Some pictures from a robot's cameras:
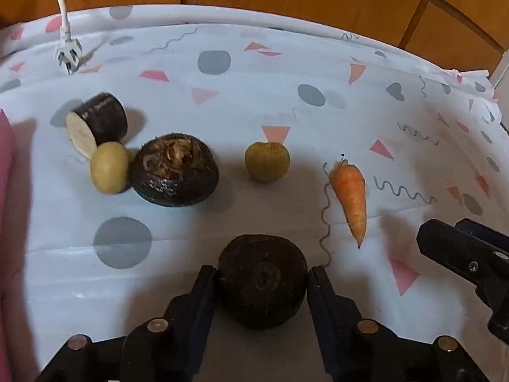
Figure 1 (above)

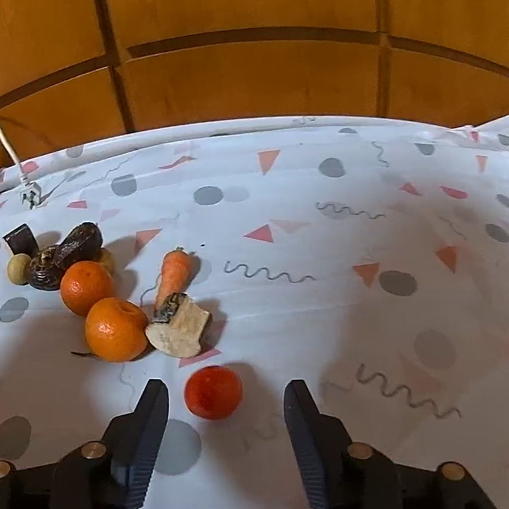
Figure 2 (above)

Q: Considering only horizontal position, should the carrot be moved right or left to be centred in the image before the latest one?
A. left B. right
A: A.
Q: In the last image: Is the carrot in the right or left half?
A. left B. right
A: A.
